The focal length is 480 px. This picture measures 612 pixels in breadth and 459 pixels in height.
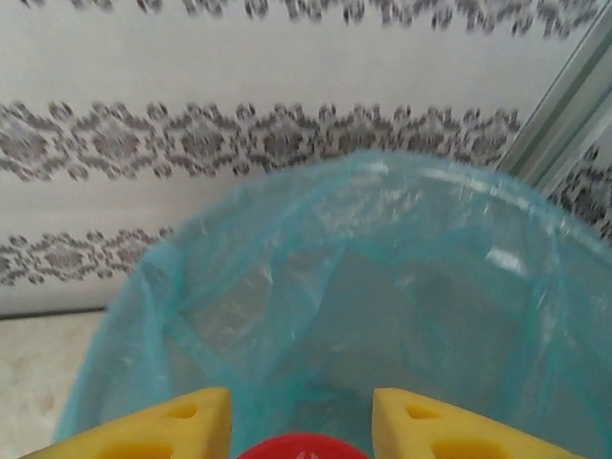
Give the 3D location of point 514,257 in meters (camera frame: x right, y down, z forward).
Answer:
(0.104, 0.014, 0.242)

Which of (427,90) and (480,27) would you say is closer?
(480,27)

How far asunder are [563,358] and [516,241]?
63 millimetres

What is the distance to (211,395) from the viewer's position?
8.5 centimetres

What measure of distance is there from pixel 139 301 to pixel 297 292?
8.5 centimetres

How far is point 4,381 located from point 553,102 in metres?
0.514

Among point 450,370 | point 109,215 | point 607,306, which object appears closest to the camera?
point 607,306

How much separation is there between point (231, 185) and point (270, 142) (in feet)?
0.177

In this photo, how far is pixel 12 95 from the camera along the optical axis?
0.291m

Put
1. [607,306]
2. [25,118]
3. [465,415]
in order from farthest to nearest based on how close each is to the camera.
[25,118]
[607,306]
[465,415]

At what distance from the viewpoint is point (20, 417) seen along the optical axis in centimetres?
40.0

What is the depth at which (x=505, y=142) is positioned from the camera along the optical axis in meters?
0.418

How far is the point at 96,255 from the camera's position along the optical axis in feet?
1.403

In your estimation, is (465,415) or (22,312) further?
(22,312)

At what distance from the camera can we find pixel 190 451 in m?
0.067

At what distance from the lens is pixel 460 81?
353 mm

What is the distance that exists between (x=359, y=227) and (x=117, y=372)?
132 millimetres

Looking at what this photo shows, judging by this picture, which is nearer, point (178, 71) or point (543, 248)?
point (543, 248)

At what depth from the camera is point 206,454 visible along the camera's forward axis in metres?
0.068

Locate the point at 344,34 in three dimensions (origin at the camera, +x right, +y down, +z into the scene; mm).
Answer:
(24, -123, 304)

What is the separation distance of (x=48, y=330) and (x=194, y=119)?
26.6 centimetres

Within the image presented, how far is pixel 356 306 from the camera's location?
10.34 inches

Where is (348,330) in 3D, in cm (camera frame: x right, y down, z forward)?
(2.4, 5.6, 26.8)
